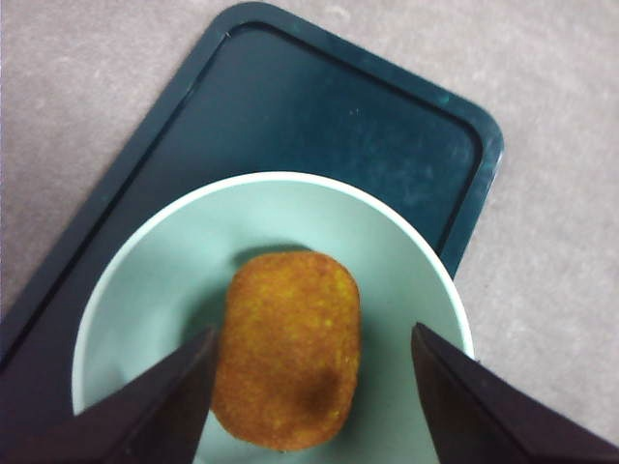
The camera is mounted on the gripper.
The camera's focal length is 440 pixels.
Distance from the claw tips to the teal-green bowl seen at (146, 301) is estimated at 7.0 cm.
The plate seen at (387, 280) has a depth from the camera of 16.7 cm.
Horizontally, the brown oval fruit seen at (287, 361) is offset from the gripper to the left.
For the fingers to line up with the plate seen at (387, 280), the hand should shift 2.6 cm to the right.
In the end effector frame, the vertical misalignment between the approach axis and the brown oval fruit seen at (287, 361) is 2.0 cm down.
